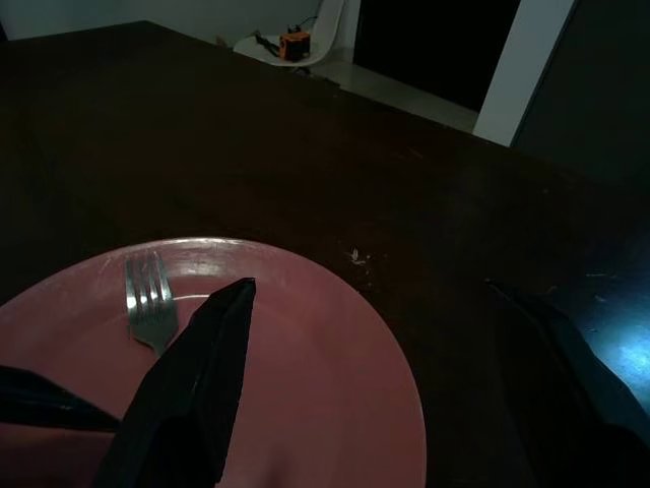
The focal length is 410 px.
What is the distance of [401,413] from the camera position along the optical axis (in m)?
0.174

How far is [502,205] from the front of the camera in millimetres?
360

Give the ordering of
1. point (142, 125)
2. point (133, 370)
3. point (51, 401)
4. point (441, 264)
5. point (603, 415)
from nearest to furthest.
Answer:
1. point (603, 415)
2. point (51, 401)
3. point (133, 370)
4. point (441, 264)
5. point (142, 125)

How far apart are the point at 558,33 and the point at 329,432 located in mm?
1208

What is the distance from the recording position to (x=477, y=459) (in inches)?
7.27

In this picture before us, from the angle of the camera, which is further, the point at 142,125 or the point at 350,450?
the point at 142,125

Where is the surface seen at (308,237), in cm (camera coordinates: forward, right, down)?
(30.0, -1.4, -0.1)

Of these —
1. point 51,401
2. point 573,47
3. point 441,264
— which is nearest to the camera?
point 51,401

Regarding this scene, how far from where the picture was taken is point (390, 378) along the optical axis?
18.8 cm

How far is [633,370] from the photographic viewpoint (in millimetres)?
235

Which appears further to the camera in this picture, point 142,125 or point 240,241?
point 142,125

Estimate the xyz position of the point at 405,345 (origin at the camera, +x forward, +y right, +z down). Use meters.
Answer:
(0.233, 0.044, 0.060)

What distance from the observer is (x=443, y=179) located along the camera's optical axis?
1.255ft

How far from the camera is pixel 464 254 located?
306mm

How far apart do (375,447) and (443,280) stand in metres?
0.141

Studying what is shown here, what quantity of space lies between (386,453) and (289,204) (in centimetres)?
20.8

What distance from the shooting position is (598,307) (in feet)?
0.892

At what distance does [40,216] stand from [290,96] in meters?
0.305

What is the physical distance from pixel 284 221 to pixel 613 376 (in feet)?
0.843

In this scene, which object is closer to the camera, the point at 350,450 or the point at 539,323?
the point at 539,323

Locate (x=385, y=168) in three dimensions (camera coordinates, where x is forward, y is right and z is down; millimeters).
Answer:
(387, 54, -66)

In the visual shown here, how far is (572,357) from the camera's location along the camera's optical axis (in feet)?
0.244

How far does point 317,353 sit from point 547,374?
0.476 feet
